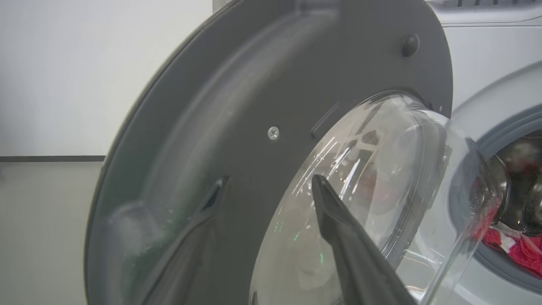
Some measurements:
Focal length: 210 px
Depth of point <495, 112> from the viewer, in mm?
Its depth is about 294 mm.
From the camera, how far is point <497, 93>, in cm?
About 28.6 cm.
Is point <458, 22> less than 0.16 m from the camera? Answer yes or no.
no
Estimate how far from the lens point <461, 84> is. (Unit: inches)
Point <461, 84> sits about 12.0 in away.
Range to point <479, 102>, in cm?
Point <479, 102> sits about 30.3 cm away.
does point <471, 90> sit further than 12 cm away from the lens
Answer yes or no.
yes
